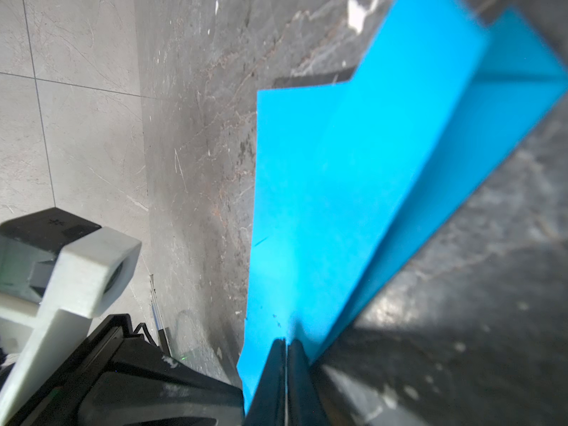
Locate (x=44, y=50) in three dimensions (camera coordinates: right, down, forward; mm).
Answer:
(-474, -303, 483)

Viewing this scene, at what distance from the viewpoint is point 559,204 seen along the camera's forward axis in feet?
0.116

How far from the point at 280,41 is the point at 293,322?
101mm

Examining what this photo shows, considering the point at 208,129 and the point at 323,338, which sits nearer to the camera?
the point at 323,338

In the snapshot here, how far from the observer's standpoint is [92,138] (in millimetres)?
551

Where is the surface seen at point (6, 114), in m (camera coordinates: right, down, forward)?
(-0.538, -0.180, 0.474)

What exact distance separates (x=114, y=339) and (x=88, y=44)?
629 millimetres

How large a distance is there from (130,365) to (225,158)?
0.404 feet

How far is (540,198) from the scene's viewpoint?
0.037 m

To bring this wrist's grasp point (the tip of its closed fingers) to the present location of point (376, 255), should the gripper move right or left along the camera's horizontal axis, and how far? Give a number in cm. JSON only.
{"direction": "right", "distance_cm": 2.3}

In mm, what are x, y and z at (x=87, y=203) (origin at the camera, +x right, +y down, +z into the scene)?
(-461, -21, 570)

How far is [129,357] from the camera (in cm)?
14.1

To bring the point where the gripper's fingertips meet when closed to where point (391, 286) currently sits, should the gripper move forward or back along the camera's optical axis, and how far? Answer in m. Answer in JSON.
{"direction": "back", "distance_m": 0.034}

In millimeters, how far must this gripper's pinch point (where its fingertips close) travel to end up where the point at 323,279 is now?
37

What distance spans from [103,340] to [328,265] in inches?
6.63

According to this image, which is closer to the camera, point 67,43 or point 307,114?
point 307,114

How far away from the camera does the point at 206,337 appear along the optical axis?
21.4cm

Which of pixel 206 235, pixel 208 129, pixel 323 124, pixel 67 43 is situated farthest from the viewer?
pixel 67 43

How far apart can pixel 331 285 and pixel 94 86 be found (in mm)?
691

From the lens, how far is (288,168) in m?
0.090

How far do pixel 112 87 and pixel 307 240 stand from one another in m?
0.673

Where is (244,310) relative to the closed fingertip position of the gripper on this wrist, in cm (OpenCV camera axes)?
(-2.3, 0.2, 4.5)

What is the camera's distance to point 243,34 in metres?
0.113

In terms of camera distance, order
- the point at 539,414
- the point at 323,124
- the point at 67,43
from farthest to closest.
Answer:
the point at 67,43, the point at 323,124, the point at 539,414

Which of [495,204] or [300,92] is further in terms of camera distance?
[300,92]

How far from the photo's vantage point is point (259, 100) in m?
0.104

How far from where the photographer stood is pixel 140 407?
0.122m
